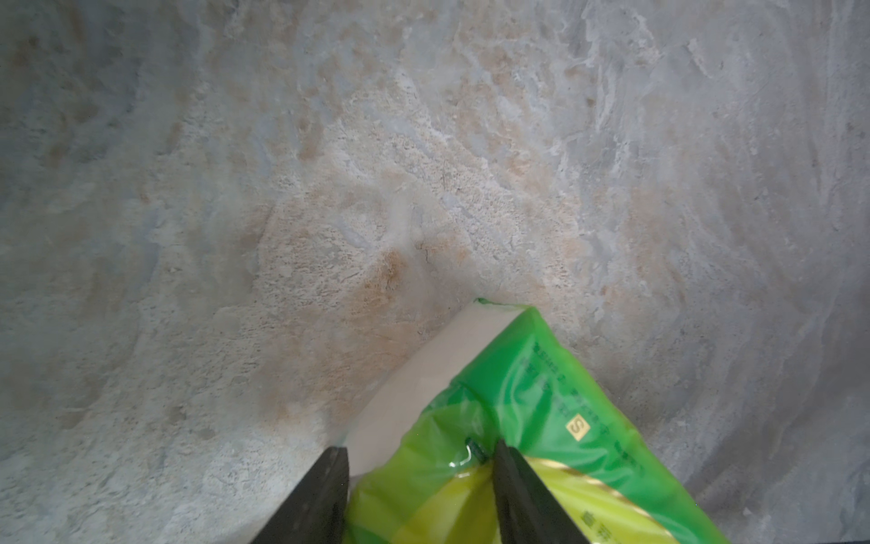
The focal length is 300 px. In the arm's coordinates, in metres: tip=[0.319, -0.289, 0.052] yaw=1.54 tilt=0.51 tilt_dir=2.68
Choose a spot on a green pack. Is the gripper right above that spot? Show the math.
Green pack: at (524, 395)
Going straight down, the gripper lands at: (423, 457)
Offset right in the image ~ 0.027 m
Offset up in the image ~ 0.020 m
Image right, in the arm's axes = (cos(yaw), sin(yaw)) = (cos(1.54), sin(1.54)) = (0.031, 1.000)
Image up, in the arm's axes = (-sin(yaw), cos(yaw)) = (-1.000, 0.031)
Move = offset right * image right + offset up * image up = 0.027 * (0.031, 1.000) + 0.020 * (-1.000, 0.031) = (-0.019, 0.028) m
New position = tip + move = (0.319, -0.289) + (-0.019, 0.028) = (0.300, -0.261) m
Length of the move = sqrt((-0.019)**2 + 0.028**2) = 0.034 m
Lined up (within 0.02 m)? 0.034 >= 0.02, so no
